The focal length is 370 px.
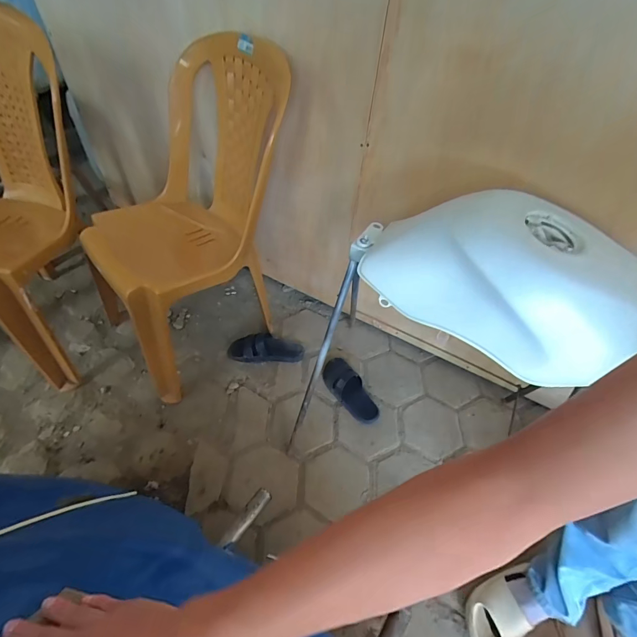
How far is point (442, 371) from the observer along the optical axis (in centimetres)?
132.6

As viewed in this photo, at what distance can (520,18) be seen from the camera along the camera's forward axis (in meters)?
0.55

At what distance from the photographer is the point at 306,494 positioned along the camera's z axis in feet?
3.32

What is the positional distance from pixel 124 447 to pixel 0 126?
3.075 feet

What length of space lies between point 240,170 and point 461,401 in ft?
3.28

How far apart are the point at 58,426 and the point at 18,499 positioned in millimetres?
499

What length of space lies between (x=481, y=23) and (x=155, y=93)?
109.6 centimetres

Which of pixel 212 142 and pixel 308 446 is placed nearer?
pixel 308 446

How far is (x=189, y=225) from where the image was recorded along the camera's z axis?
112.0 cm

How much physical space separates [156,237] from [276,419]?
620mm

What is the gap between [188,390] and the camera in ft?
3.85

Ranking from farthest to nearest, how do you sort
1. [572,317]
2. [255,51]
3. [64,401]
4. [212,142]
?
[212,142], [64,401], [255,51], [572,317]

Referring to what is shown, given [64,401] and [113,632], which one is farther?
[64,401]

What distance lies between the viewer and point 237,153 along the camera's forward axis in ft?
3.57

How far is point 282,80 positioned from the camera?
0.83 metres

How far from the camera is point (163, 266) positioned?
1.07 m

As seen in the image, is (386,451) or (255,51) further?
(386,451)

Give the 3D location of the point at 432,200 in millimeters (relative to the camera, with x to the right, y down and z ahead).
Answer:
(289, -299, 941)

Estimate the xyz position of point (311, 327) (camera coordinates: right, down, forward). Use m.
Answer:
(-0.026, 0.035, 1.419)

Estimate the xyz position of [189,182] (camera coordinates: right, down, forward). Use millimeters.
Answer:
(-473, -500, 1369)

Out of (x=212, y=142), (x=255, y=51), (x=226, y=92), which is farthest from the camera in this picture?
(x=212, y=142)

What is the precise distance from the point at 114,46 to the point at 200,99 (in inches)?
13.50

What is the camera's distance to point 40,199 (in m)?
1.12
